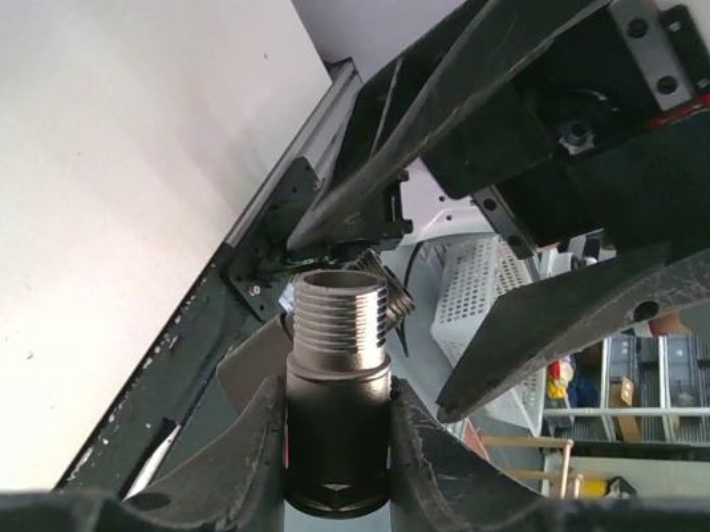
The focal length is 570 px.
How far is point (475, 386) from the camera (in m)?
0.204
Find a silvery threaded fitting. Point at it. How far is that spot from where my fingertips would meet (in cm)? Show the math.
Where the fingertips would meet: at (342, 388), depth ≈ 14.9 cm
Silvery threaded fitting: at (339, 365), depth ≈ 11.7 cm
Ahead = object depth − fingertip depth = 11.7 − 14.9 = -3.2 cm
Right of the fingertips ≈ 0.0 cm
Down from the fingertips ≈ -0.8 cm
Total distance = √(ahead² + right² + down²) = √((-3.2)² + 0.0² + (-0.8)²) = 3.3 cm
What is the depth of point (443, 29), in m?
0.188
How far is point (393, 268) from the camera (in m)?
0.826
